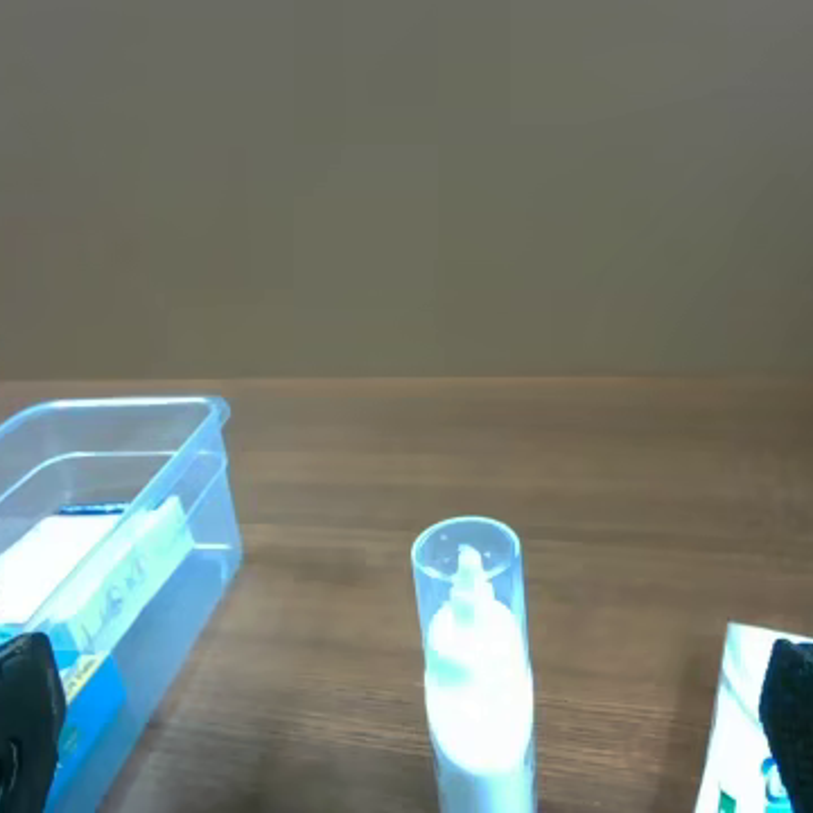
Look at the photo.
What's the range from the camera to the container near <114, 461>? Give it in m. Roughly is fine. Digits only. 0.42
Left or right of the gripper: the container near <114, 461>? left
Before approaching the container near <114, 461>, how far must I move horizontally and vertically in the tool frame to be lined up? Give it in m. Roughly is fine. 0.19 to the left and 0.13 down
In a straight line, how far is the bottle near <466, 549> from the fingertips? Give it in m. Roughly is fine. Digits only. 0.10
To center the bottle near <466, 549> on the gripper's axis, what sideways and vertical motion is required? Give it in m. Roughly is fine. 0.01 to the right and 0.04 down
